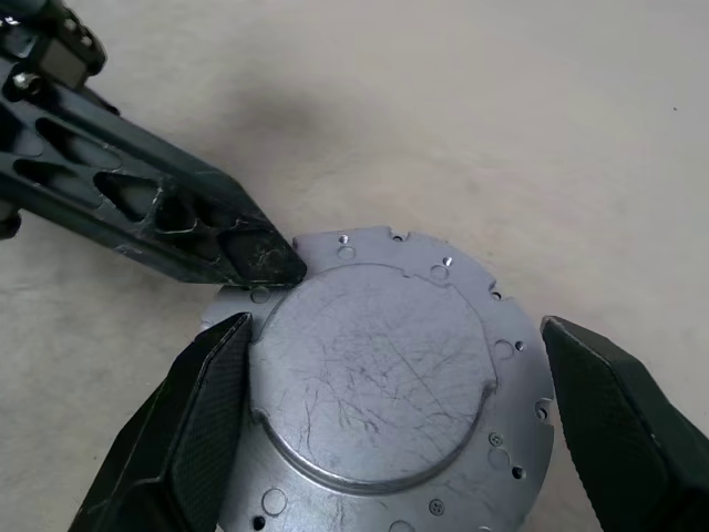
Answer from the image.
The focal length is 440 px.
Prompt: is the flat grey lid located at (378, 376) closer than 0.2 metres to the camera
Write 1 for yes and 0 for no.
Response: 1

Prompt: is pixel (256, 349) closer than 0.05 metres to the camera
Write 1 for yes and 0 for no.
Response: 0

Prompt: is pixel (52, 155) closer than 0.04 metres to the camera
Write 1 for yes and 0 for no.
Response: 0

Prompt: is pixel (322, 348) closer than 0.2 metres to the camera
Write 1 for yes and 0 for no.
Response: 1

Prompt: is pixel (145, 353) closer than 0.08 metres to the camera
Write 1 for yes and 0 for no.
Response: 0

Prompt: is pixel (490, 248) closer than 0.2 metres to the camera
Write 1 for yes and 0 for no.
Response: 1

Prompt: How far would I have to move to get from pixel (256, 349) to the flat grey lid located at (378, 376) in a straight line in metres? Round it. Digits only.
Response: 0.03

